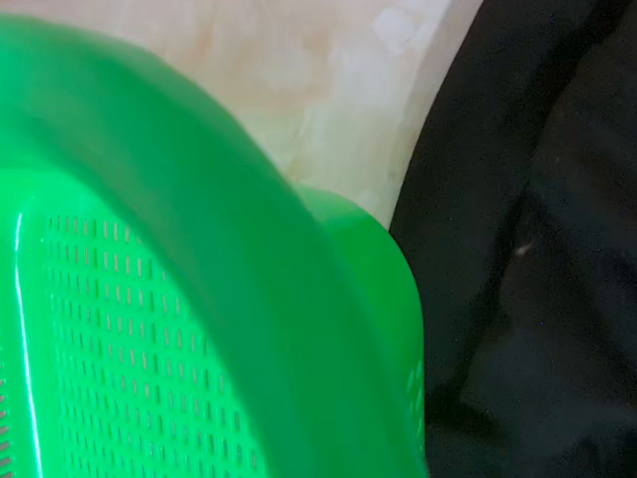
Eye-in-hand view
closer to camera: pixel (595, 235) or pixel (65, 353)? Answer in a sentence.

In the comparison between pixel (595, 235) and pixel (65, 353), the closer to the camera is pixel (595, 235).

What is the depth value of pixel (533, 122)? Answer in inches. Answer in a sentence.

Along the camera's viewing axis, pixel (533, 122) is 5.8 inches out.

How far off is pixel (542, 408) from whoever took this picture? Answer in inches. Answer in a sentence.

The camera is separated from pixel (542, 408) by 6.3 inches.

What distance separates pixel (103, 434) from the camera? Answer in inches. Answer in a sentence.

The camera is separated from pixel (103, 434) by 8.8 inches.

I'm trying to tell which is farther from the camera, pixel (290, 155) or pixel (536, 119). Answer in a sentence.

Looking at pixel (290, 155) and pixel (536, 119), the one further back is pixel (290, 155).

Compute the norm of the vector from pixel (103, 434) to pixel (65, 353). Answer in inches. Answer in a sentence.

The Euclidean distance from pixel (103, 434) to pixel (65, 353) measures 1.4 inches.

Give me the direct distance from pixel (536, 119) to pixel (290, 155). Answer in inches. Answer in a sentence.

In the real scene, pixel (536, 119) and pixel (290, 155) are separated by 4.2 inches, point to point.

